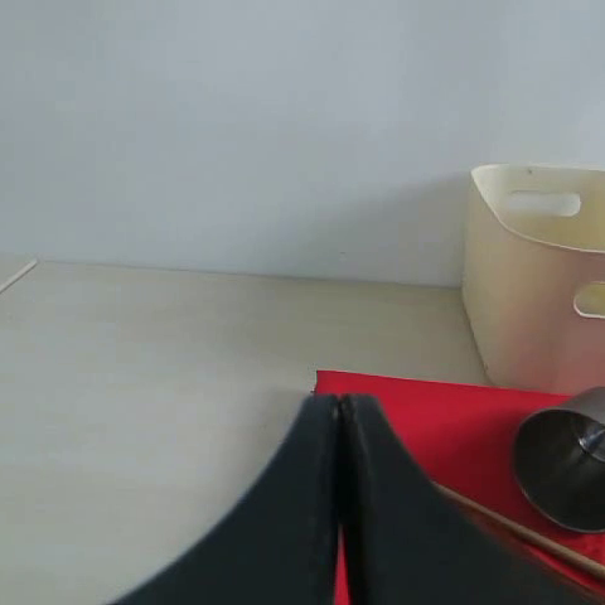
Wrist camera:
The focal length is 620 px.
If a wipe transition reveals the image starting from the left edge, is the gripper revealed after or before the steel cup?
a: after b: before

b: before

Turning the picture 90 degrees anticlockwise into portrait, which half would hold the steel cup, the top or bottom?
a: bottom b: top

b: top

